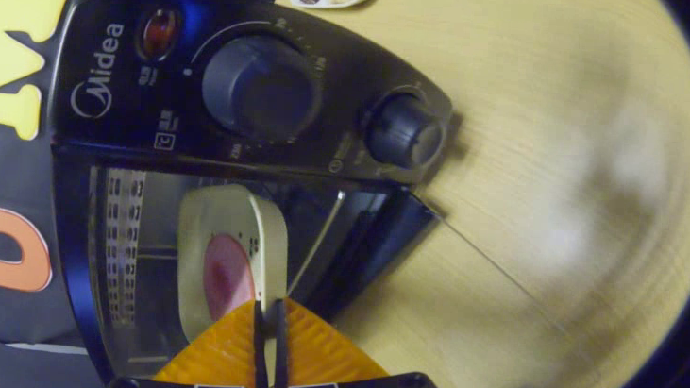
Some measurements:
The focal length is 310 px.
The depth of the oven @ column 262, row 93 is 7.4 cm.
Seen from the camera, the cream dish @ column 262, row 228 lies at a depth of 13.5 cm.
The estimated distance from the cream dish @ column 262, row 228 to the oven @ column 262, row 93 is 8.0 cm.
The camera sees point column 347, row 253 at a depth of 20.8 cm.
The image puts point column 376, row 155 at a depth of 13.8 cm.
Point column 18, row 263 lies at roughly 41.6 cm from the camera.
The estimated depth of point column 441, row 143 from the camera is 13.8 cm.
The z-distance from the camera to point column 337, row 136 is 12.0 cm.
